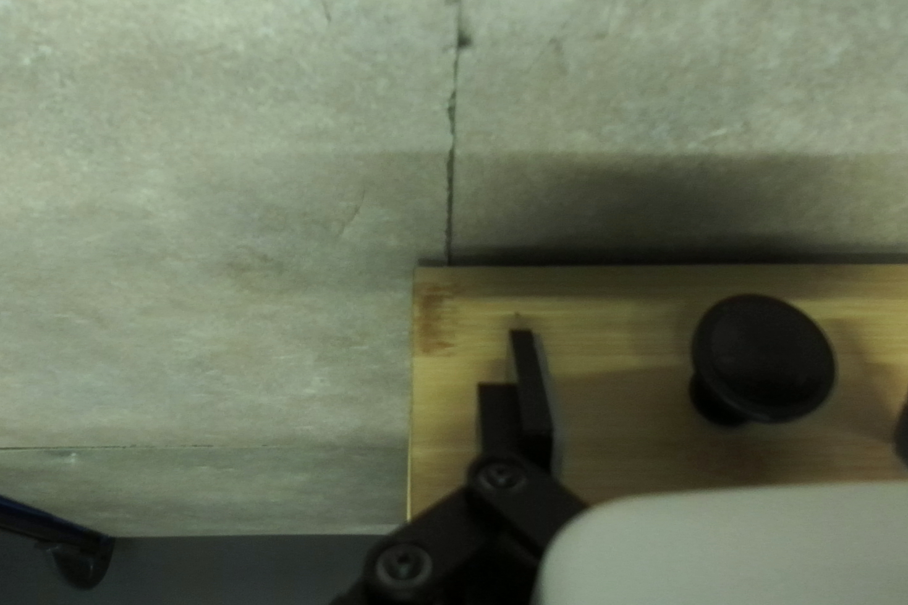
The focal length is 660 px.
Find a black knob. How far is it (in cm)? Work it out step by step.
Pixel: (764, 359)
Edges: (691, 360), (835, 360)
Span in pixels = 835 - 691 = 144 px
Physical span: about 3.2 cm
Distance from the camera = focal length * physical span / span in pixels = 660 * 3.2 / 144 = 14.7 cm
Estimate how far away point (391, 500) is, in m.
0.499
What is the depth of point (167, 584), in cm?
63.7
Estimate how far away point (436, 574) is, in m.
0.095
